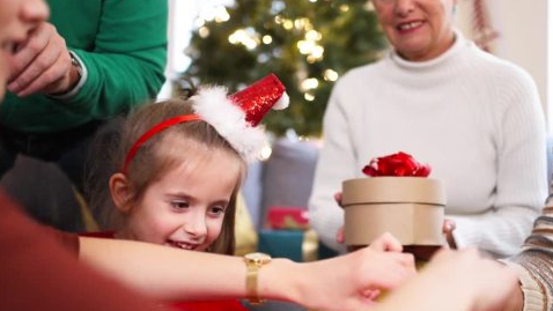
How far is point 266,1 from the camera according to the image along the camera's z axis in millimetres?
4967

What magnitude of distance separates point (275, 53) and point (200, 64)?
0.44 m

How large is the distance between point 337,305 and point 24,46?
591mm

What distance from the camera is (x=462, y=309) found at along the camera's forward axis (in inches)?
27.0

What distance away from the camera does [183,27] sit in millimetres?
8153

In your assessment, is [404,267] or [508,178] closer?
[404,267]

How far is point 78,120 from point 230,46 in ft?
10.7

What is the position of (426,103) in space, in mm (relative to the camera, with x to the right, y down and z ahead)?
(437, -152, 2518)

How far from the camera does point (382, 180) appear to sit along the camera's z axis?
1.55 metres

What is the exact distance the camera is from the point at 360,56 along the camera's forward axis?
16.1 ft

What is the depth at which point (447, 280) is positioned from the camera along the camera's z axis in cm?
70

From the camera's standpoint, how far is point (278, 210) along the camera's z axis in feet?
14.7

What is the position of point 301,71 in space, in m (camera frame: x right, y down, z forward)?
(0.14, -0.48, 4.91)

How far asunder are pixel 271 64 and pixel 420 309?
14.0ft

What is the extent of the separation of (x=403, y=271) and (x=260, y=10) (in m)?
3.99

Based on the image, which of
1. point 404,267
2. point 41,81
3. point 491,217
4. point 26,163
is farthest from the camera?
point 491,217

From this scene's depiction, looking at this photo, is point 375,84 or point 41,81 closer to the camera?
point 41,81

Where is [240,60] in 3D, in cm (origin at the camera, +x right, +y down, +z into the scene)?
(-21, -54, 496)

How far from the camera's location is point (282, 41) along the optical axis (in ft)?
16.2

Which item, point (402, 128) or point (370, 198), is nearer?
point (370, 198)

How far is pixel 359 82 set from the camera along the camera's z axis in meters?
2.64

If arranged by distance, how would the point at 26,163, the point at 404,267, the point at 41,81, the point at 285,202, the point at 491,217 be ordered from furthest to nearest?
the point at 285,202
the point at 491,217
the point at 26,163
the point at 41,81
the point at 404,267

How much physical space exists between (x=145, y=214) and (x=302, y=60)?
10.9 feet
